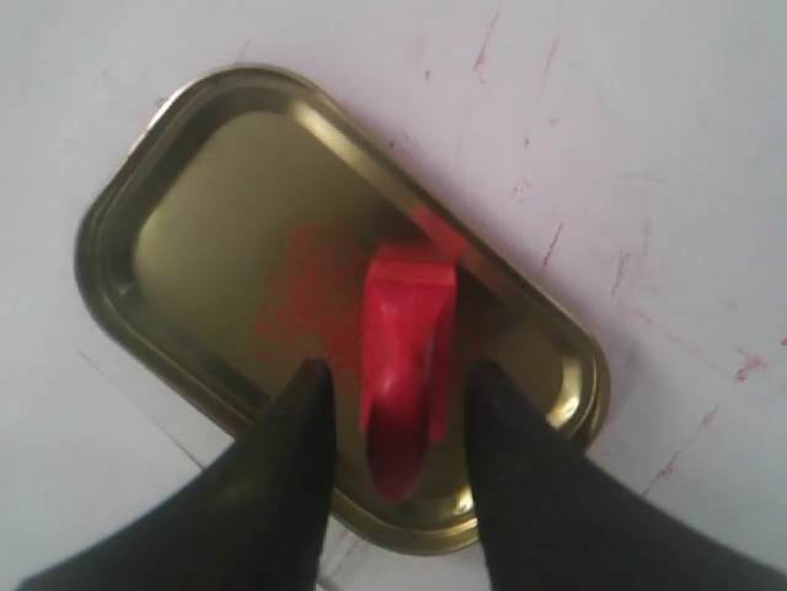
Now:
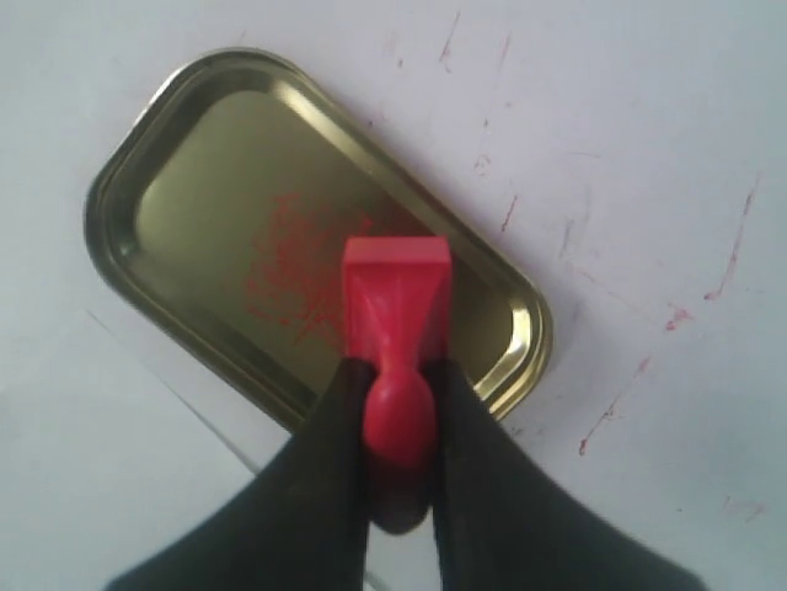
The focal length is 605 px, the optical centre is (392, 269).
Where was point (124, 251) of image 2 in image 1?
[121, 291]
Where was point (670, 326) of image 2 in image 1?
[741, 376]
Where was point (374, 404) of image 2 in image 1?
moved
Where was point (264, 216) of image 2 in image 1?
[276, 249]
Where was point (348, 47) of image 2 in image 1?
[369, 60]
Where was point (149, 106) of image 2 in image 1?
[147, 131]
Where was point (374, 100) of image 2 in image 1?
[399, 119]
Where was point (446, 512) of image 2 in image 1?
on the gripper
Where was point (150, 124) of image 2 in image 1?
[149, 150]
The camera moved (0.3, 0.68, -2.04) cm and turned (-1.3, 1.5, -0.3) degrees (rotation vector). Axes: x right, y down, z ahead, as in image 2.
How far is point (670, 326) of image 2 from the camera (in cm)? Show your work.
In image 1: (741, 376)
Lens distortion: small
Corrected for the turn = (741, 376) rotated by (1.3, -1.5, 0.3) degrees = (718, 362)
Disparity in x = 718 - 670 = 48 px
Pixels from centre = 718 - 392 = 326 px
Depth = (focal length * move right - pixels from centre * move ahead) / disparity = (605 * 0.3 - 326 * (-2.04)) / 48 = (181.5 - (-665.04)) / 48 = 846.54 / 48 = 17.6 cm
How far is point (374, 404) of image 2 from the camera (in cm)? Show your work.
In image 1: it moved, so can't triangulate
Depth by eye: about 9.7 cm
